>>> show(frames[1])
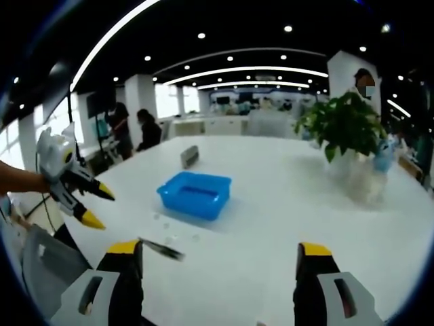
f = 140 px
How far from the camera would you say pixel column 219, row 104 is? approximately 17.3 ft
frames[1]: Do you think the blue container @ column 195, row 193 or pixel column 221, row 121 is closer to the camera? the blue container @ column 195, row 193
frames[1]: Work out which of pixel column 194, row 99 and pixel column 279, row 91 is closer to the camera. pixel column 279, row 91
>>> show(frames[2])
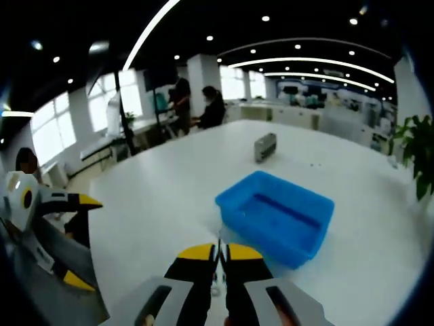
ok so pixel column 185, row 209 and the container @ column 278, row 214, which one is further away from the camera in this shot pixel column 185, row 209
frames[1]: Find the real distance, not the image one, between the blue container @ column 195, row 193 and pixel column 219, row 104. approximately 18.4 ft
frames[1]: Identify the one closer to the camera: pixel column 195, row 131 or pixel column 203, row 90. pixel column 195, row 131
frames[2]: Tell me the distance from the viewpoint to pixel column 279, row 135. approximately 2.2 ft
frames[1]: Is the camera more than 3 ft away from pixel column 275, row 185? no
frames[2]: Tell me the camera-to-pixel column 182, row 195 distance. approximately 1.1 ft
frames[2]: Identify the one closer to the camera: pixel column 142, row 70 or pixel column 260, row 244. pixel column 260, row 244
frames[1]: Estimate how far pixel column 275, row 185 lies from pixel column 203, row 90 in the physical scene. approximately 19.2 ft
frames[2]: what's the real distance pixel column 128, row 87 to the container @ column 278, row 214 approximately 14.6 ft
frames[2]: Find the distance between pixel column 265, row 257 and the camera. approximately 0.6 ft
